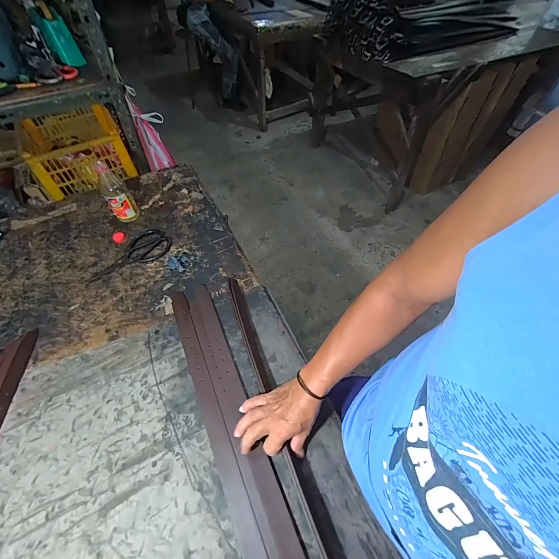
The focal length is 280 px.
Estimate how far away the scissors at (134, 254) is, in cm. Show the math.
Edges: (88, 281), (171, 240)
Actual size parallel to the image plane: about 24.9 cm
Size in the image = sqrt((171 - 88)^2 + (281 - 240)^2) = 93 px
Distance from the camera = focal length * actual size / size in the image = 280 * 24.9 / 93 = 75.0 cm
